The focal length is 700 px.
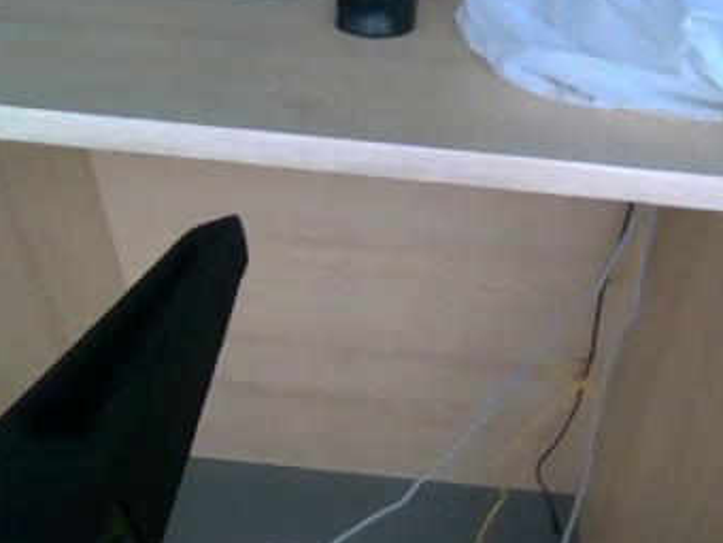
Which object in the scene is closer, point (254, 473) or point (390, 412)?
point (390, 412)

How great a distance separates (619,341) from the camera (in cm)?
89.9

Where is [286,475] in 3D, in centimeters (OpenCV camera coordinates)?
(-13.1, 35.8, 125.2)

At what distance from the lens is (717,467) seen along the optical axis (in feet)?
1.88

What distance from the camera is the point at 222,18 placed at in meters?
0.45

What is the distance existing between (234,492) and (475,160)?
1051mm

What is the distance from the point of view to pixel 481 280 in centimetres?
93.9

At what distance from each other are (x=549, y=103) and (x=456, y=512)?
0.95 metres

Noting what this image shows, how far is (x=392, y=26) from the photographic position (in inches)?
16.92

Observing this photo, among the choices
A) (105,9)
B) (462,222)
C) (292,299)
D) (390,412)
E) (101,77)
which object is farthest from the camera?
(390,412)

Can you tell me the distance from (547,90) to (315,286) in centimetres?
67.6

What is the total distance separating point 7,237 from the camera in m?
0.83

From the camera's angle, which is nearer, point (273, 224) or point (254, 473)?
point (273, 224)

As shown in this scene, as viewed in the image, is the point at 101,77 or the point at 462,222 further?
the point at 462,222

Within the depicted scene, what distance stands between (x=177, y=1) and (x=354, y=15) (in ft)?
0.41

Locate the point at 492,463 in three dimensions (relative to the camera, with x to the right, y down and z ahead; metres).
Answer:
(0.218, 0.328, 1.172)

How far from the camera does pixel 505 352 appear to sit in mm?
1010

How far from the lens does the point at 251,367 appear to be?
1.15 m

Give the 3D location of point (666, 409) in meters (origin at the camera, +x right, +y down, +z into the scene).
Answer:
(0.323, 0.150, 0.714)

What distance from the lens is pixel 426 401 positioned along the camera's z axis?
1113 millimetres

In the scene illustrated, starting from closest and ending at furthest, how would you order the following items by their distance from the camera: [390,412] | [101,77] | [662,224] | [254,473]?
[101,77], [662,224], [390,412], [254,473]

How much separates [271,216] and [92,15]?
505 millimetres

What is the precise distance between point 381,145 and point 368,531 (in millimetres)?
972
